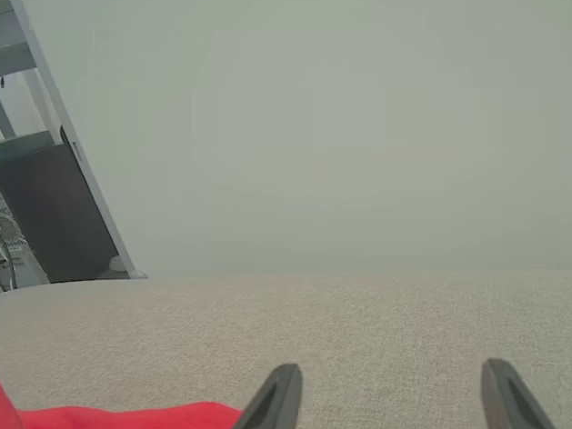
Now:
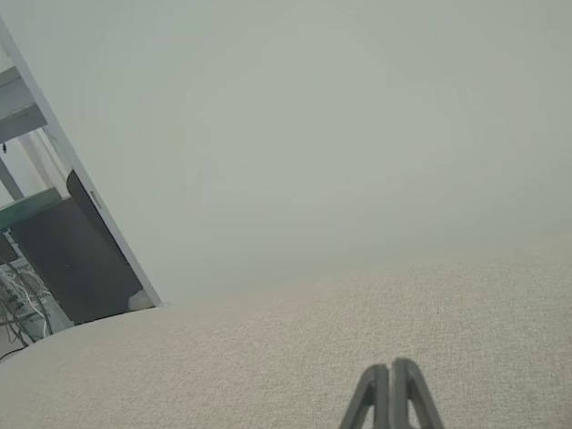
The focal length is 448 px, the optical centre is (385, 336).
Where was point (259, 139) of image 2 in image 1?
[259, 114]
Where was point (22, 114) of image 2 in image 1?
[19, 48]
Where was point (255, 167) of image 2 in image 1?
[251, 143]
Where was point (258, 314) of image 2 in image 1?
[217, 309]
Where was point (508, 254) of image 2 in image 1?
[506, 285]
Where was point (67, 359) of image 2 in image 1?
[1, 326]
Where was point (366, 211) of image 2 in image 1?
[363, 208]
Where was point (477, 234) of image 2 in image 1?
[477, 250]
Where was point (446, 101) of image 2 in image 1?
[465, 104]
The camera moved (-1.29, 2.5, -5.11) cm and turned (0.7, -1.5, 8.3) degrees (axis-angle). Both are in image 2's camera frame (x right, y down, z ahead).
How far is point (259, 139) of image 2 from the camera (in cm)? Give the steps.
Same point in image 1: (259, 114)
Lens distortion: small
Corrected for the turn = (259, 114) rotated by (-0.7, 1.5, -8.3) degrees = (242, 142)
Shift in x = 242 - 259 = -17 px
Pixels from centre = 242 - 385 = -143 px
Depth = (focal length * move right - pixels from centre * move ahead) / shift = (448 * (-1.29) - (-143) * (-5.11)) / (-17) = (-577.92 - 730.73) / (-17) = -1308.65 / (-17) = 77.0 cm
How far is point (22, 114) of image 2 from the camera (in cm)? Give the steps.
Same point in image 1: (19, 48)
Lens distortion: too large to triangulate
Depth by eye ~ 92.5 cm
